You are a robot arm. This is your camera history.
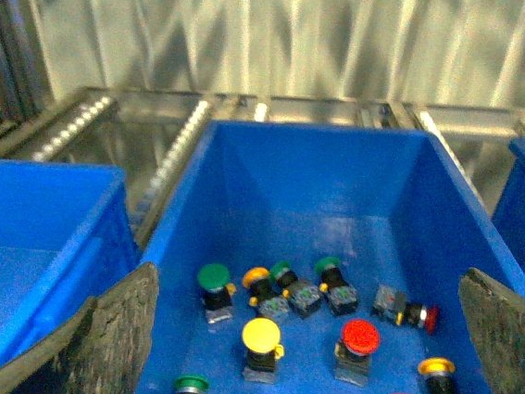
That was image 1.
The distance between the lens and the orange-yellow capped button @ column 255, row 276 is 519 mm.
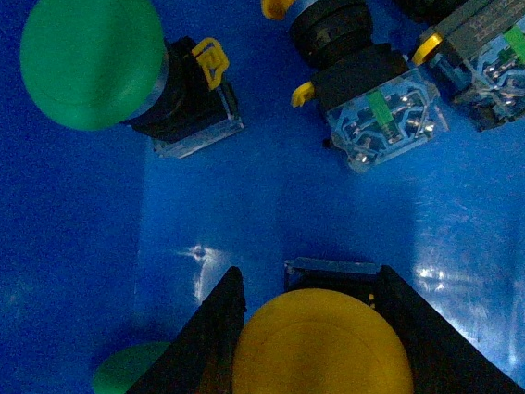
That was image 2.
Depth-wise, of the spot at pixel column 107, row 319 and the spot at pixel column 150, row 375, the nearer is the spot at pixel column 150, row 375.
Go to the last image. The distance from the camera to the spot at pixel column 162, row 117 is 122 mm.
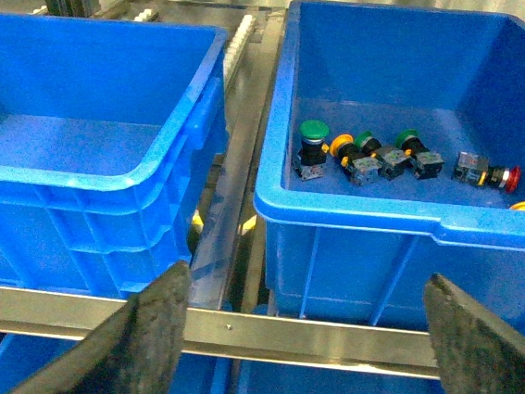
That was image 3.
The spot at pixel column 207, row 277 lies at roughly 390 mm from the camera.
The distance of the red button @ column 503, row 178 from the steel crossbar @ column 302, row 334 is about 368 mm.
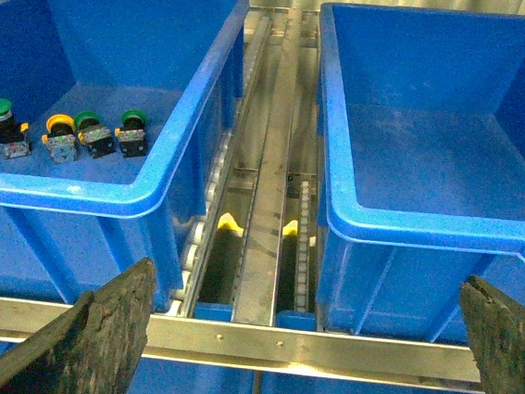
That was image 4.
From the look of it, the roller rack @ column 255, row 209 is 451 mm from the camera.
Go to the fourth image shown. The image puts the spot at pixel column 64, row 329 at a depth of 72 mm.
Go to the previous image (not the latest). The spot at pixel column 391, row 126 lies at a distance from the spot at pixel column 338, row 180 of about 186 mm.
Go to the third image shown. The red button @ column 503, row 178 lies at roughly 498 mm from the camera.
